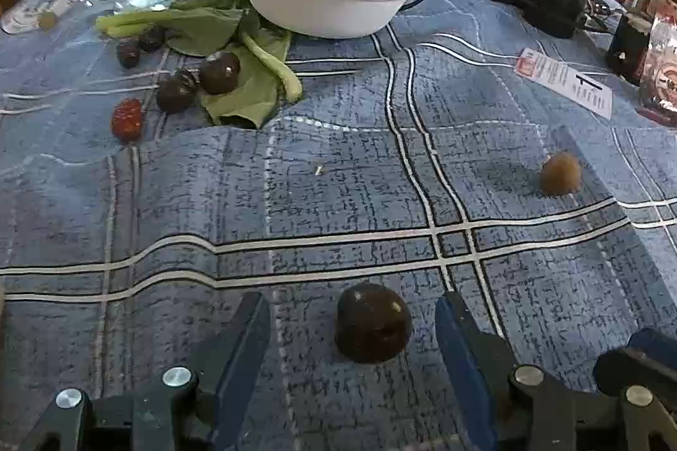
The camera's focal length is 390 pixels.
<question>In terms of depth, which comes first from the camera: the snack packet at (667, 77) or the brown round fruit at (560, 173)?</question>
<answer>The brown round fruit</answer>
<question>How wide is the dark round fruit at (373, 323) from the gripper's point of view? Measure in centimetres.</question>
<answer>2.7 centimetres</answer>
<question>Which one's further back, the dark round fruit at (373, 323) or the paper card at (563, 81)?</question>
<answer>The paper card</answer>
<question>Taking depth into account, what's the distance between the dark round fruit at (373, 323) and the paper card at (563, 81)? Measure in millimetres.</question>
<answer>248 millimetres</answer>
